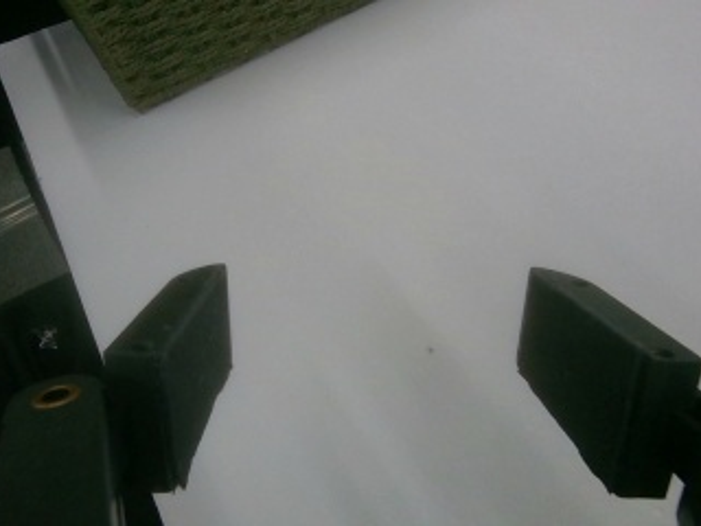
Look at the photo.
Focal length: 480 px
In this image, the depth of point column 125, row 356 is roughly 6.6 cm.
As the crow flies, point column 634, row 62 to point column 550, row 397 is 30.1 cm.
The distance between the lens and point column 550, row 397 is 9.1 cm.
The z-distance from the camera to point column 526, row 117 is 28.9 cm.
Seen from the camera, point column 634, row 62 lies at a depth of 30.8 cm.
